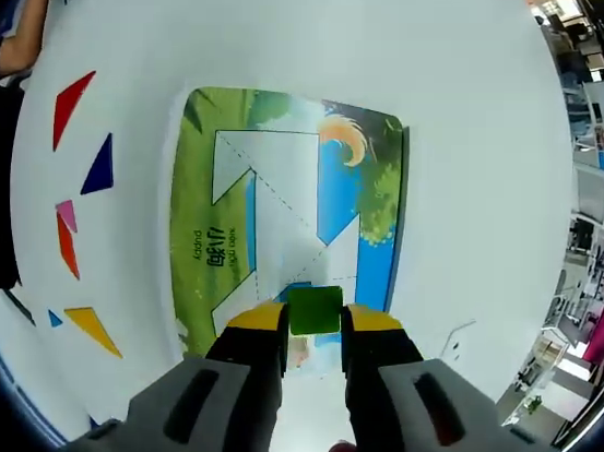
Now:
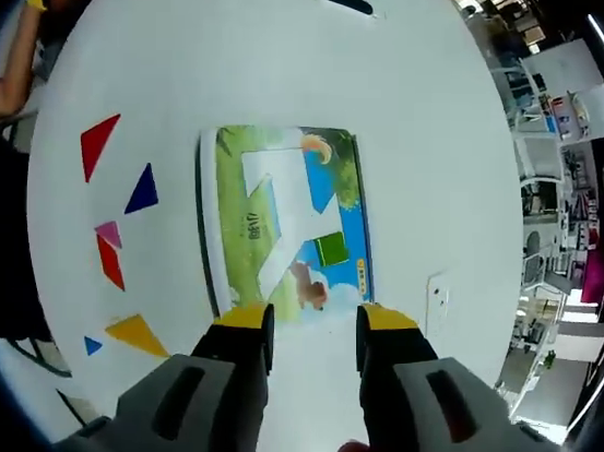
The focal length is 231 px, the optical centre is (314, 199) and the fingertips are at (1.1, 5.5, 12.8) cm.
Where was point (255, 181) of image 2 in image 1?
[228, 179]
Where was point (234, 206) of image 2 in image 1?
[191, 213]
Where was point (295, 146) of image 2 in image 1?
[308, 131]
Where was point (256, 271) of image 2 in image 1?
[211, 307]
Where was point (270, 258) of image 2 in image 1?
[234, 295]
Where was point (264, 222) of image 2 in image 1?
[233, 245]
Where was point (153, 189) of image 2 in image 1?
[110, 168]
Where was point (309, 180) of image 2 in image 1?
[320, 189]
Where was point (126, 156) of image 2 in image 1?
[91, 123]
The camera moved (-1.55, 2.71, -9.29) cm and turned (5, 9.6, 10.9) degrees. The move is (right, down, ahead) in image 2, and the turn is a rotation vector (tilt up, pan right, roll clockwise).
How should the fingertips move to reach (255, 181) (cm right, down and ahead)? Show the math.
Match in image 1: (228, 179)
Lens distortion: small
With the camera's turn undone = (228, 179) rotated by (-5, -9.6, -10.9) degrees = (180, 220)
Parallax in x = 180 - 255 = -75 px
Pixels from centre = 180 - 314 = -134 px
Depth = (focal length * move right - pixels from centre * move ahead) / parallax = (231 * (-1.55) - (-134) * (-9.29)) / (-75) = (-358.05 - 1244.86) / (-75) = -1602.91 / (-75) = 21.4 cm
Right of the camera ~ -5.6 cm
Down from the camera ~ -1.6 cm
Offset = (right, down, depth) - fingertips = (-5.6, -1.6, 21.4) - (1.1, 5.5, 12.8) = (-6.7, -7.1, 8.6) cm
Would the fingertips close on that exact spot? no
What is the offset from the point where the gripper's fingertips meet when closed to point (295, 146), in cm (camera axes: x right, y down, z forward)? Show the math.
Match in image 1: (308, 131)
Lens distortion: small
With the camera's turn undone = (308, 131) rotated by (-5, -9.6, -10.9) degrees = (258, 157)
Parallax in x = 258 - 295 = -37 px
Pixels from centre = 258 - 314 = -56 px
Depth = (focal length * move right - pixels from centre * move ahead) / parallax = (231 * (-1.55) - (-56) * (-9.29)) / (-37) = (-358.05 - 520.24) / (-37) = -878.29 / (-37) = 23.7 cm
Right of the camera = (x - centre x) * depth / focal length = (295 - 314) * 23.7 / 231 = -1.9 cm
Down from the camera = (y - centre y) * depth / focal length = (146 - 199) * 23.7 / 231 = -5.4 cm
Offset = (right, down, depth) - fingertips = (-1.9, -5.4, 23.7) - (1.1, 5.5, 12.8) = (-3.0, -10.9, 10.9) cm
Would the fingertips close on that exact spot? no
